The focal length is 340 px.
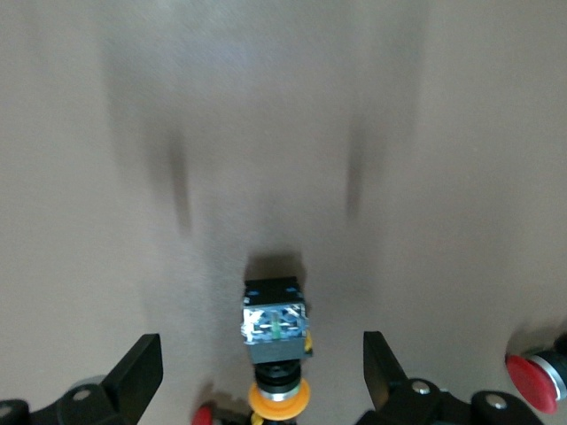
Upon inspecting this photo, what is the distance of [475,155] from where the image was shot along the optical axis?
19.5cm

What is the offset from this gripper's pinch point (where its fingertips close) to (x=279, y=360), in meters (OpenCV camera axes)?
(0.007, 0.025, 0.034)

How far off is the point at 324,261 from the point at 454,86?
0.395ft

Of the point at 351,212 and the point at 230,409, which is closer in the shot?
the point at 351,212

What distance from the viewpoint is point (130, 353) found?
12.9 centimetres

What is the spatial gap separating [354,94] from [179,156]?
97 mm

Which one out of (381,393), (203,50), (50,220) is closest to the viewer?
(381,393)

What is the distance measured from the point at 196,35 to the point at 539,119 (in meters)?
0.19

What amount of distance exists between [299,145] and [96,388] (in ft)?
0.45

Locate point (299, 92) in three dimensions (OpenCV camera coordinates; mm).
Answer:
(7, -62, 174)

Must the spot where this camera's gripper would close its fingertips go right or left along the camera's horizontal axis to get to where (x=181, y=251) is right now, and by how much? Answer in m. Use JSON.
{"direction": "left", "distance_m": 0.050}

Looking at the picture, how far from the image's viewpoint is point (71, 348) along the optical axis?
0.21 m

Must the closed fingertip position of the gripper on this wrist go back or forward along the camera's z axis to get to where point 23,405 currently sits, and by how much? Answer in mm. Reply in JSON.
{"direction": "back", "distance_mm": 65}

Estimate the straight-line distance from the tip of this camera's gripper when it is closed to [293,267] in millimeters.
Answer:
56

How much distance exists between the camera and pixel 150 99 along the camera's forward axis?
168 mm

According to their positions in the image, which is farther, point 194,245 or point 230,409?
point 230,409

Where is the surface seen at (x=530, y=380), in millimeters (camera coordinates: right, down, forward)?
(171, 116, 237)

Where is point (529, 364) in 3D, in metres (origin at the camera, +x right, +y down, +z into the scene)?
(0.171, 0.105, 0.238)

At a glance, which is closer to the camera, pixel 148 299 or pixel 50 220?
pixel 50 220

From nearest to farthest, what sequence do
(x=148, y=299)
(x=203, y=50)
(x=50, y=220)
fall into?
(x=203, y=50) < (x=50, y=220) < (x=148, y=299)

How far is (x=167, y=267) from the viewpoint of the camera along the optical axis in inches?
7.92

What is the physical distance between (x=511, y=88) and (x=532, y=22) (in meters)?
0.03

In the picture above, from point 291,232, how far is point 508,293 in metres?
0.16

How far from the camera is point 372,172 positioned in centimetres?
19.2

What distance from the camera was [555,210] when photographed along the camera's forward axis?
8.39 inches

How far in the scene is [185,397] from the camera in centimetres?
23.7

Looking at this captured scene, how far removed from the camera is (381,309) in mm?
227
